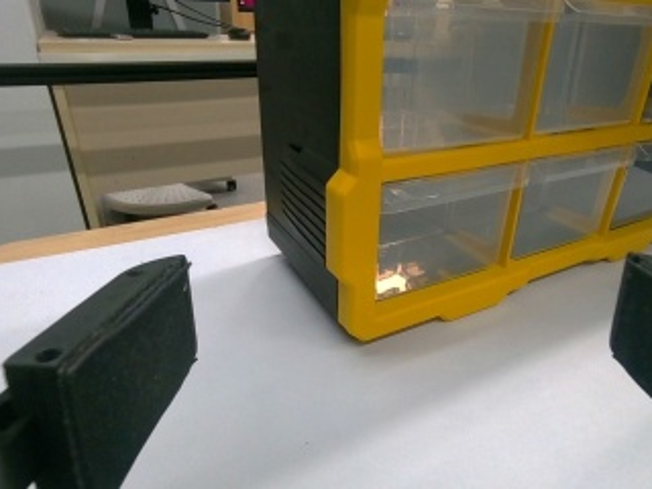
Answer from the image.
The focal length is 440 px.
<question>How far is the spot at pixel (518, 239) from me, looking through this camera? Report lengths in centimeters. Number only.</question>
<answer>32.9</answer>
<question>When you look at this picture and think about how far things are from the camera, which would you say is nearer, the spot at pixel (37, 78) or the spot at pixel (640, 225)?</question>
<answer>spot at pixel (640, 225)</answer>
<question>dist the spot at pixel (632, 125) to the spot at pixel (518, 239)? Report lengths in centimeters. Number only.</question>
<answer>12.6</answer>
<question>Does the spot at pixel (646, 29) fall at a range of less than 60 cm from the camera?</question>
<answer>Yes.</answer>
